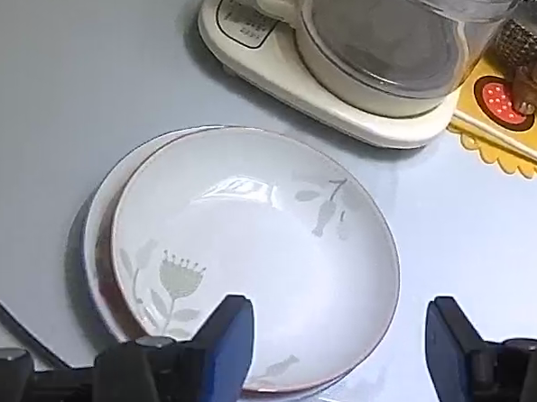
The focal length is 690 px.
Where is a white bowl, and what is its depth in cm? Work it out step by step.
Position in the image: (231, 209)
Edge pixels: (127, 183), (388, 328)
Size in the image = √((388 - 127)² + (328 - 183)²) = 299 px
Actual size ≈ 18.5 cm
Depth = focal length · actual size / size in the image = 690 · 18.5 / 299 = 42.7 cm
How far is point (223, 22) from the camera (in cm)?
54.8
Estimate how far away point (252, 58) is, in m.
0.54
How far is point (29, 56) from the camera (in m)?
0.50
